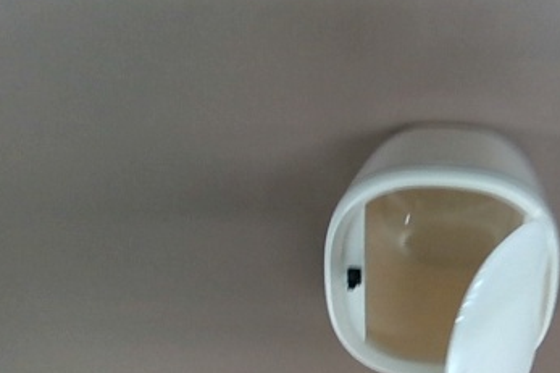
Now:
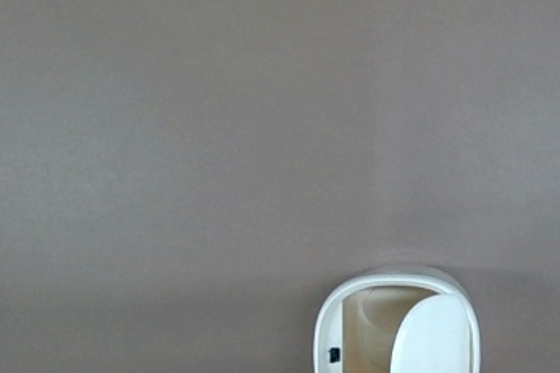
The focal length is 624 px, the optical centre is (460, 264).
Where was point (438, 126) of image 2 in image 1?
out of view
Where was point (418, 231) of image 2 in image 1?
[468, 76]
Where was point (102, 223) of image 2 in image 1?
[16, 44]
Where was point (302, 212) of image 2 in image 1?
[302, 39]
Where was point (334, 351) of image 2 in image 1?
[354, 272]
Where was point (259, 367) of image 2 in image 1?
[254, 245]
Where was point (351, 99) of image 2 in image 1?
out of view
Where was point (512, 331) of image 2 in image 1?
out of view
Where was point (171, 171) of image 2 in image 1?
out of view
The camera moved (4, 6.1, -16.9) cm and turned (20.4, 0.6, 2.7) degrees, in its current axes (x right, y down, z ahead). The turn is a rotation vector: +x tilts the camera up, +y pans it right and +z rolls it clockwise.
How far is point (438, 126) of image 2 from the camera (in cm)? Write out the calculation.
Match in image 1: out of view, so can't triangulate
Estimated depth: about 61.2 cm
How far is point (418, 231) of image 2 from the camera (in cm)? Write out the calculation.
Match in image 1: (468, 76)
Lens distortion: small
Without the rotation = (468, 76) rotated by (-20.4, -0.6, -2.7) degrees = (458, 304)
Disparity in y = 304 - 231 = 73 px
Pixels from centre = 304 - 264 = 40 px
Depth = (focal length * move down - pixels from centre * move ahead) / disparity = (624 * 6.1 - 40 * (-16.9)) / 73 = (3806.4 - (-676)) / 73 = 4482.4 / 73 = 61.4 cm
